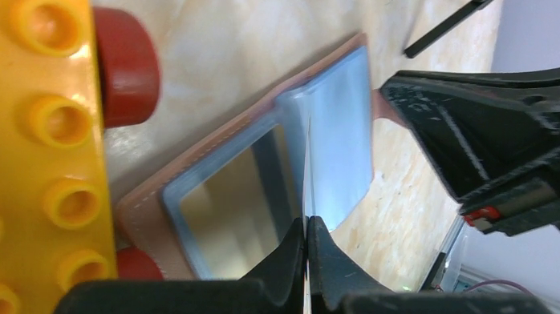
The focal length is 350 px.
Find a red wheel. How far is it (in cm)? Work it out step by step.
Pixel: (127, 57)
Endpoints: (123, 11), (134, 123)
Apparent size = √((134 − 123)² + (123 − 11)²) = 113 px
Real size ≈ 2.4 cm
Distance = focal length × real size ÷ apparent size = 350 × 2.4 ÷ 113 = 7.4 cm
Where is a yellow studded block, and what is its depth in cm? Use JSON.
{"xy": [37, 219], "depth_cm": 6.3}
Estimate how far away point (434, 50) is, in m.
0.304
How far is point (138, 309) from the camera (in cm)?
3.2
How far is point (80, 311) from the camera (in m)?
0.032
